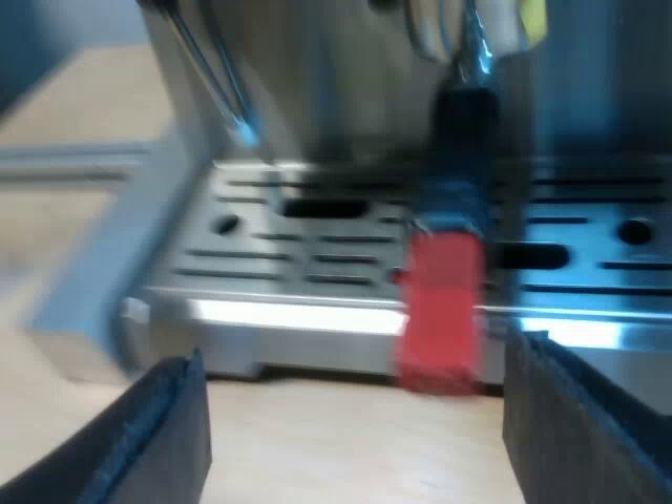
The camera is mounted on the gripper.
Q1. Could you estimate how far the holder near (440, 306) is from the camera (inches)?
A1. 6.9 inches or so.

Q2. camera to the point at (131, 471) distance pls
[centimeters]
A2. Estimated at 8.0 centimeters.

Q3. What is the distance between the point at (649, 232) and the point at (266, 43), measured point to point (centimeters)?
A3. 22.4 centimeters

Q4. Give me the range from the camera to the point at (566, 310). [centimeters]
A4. Estimated at 27.8 centimeters.

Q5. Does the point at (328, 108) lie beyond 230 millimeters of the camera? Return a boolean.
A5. true

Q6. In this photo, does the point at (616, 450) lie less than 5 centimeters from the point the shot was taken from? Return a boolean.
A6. false

